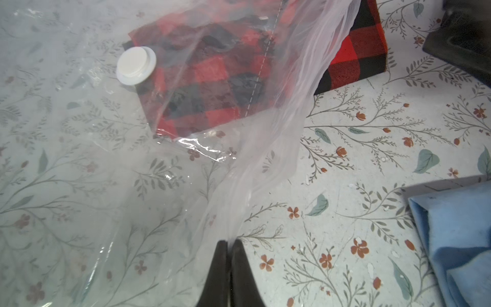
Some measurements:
| the round white valve at x=137, y=62 grasp width | 0.053 m |
| viewer distance to the round white valve at x=137, y=62 | 0.226 m |
